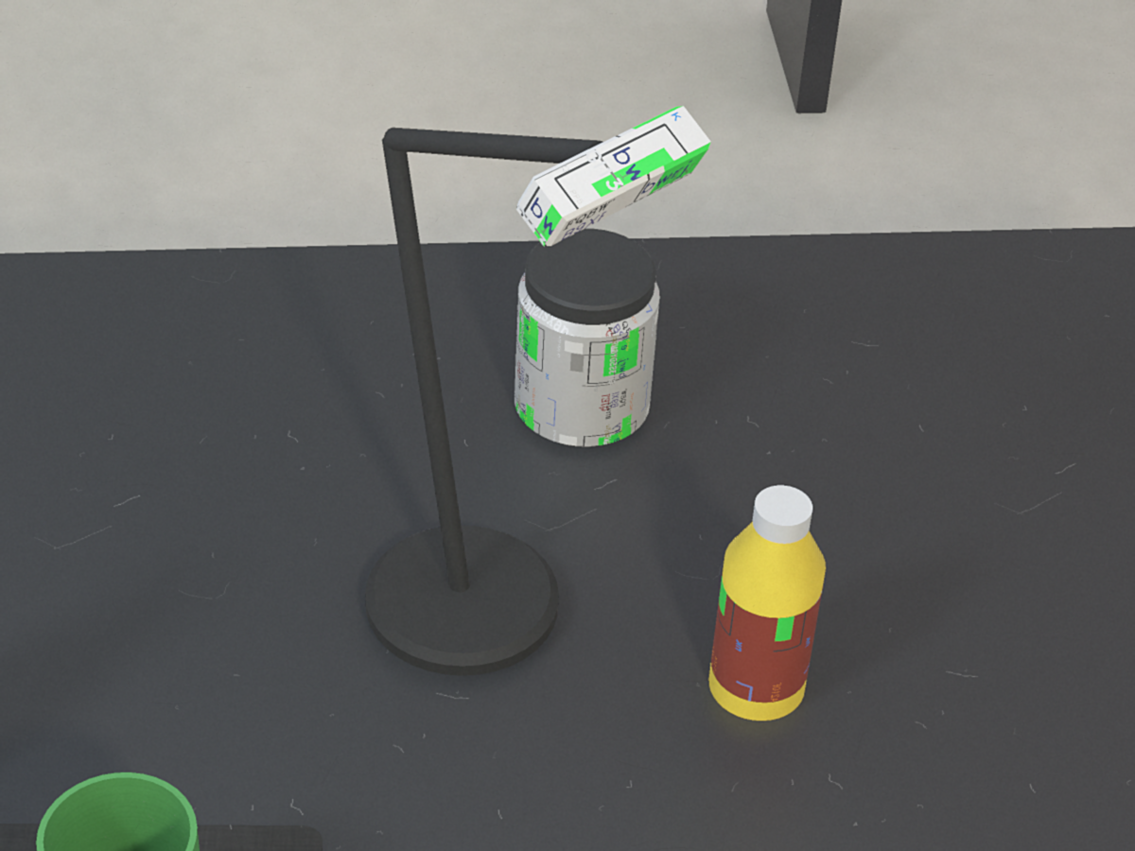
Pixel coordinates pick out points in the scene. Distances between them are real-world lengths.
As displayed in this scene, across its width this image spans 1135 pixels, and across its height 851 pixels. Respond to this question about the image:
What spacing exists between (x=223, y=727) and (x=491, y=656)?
152mm

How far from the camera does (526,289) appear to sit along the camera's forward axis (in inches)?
54.41

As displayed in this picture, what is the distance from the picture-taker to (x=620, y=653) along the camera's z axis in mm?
1304

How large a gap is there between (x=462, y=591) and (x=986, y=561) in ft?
1.037

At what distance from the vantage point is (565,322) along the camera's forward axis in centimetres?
136.5

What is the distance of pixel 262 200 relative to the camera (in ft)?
8.614

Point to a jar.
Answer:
(586, 338)

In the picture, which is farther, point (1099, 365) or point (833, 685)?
point (1099, 365)

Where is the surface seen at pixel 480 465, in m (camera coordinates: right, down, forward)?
(-0.054, 0.025, 1.414)

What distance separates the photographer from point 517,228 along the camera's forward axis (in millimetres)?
2609

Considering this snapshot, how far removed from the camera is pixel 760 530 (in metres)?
1.197

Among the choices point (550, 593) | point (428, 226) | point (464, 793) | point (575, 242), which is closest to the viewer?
point (464, 793)

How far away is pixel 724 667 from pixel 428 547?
19.3cm

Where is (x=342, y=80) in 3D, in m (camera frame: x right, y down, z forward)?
(-0.275, -0.422, 2.812)

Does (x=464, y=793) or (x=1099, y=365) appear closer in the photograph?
(x=464, y=793)

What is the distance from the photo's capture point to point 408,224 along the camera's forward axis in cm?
117.8

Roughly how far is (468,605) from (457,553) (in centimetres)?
3.1

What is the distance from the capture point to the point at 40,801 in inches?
47.61
